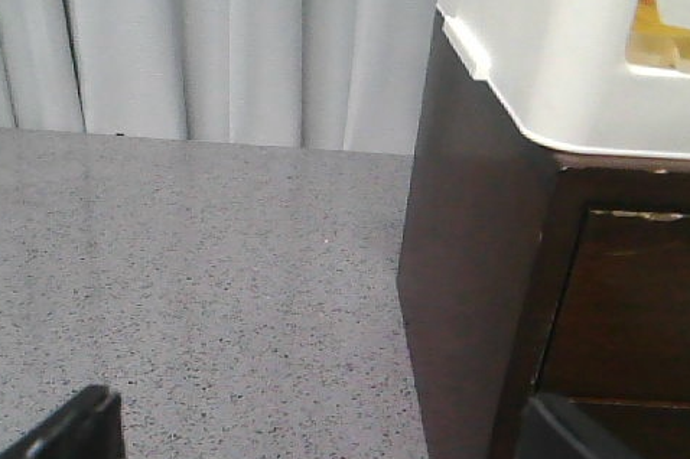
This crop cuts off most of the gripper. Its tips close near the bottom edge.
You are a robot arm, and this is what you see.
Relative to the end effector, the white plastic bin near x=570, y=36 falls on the right.
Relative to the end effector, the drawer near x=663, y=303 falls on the right.
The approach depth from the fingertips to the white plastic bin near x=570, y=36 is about 12.8 cm.
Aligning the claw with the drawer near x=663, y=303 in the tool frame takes 11.9 cm to the right and 3.7 cm down.
